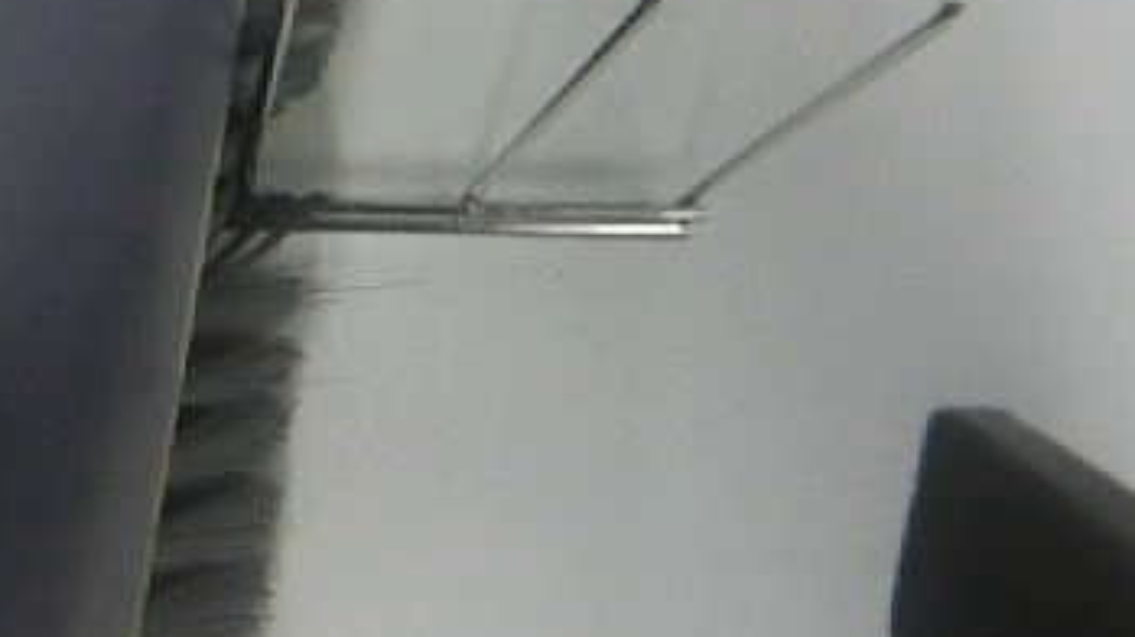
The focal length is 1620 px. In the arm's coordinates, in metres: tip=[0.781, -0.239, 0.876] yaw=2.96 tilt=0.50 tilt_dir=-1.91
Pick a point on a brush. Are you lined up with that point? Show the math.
Brush: pixel (53, 323)
Going straight down, the gripper lands at: (234, 408)
Gap right in the image ≈ -0.023 m
Gap up in the image ≈ 0.015 m
Image right, in the arm's axes = (cos(yaw), sin(yaw)) = (cos(2.96), sin(2.96)) = (-0.984, 0.181)
Image up, in the arm's axes = (-sin(yaw), cos(yaw)) = (-0.181, -0.984)
Move = gap right · image right + gap up · image up = -0.023 · (-0.984, 0.181) + 0.015 · (-0.181, -0.984) = (0.020, -0.019) m
Target = tip + move = (0.781, -0.239) + (0.020, -0.019) = (0.801, -0.258) m
Distance to move = √(0.020² + (-0.019)²) = 0.028 m
Lined up (within 0.02 m)? 0.028 ≥ 0.02, so no
